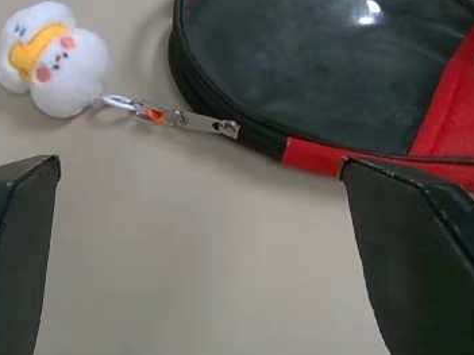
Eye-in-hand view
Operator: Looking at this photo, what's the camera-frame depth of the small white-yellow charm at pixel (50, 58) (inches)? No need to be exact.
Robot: It's about 10 inches away.
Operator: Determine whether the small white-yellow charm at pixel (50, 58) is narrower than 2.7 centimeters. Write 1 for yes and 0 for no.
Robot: 0
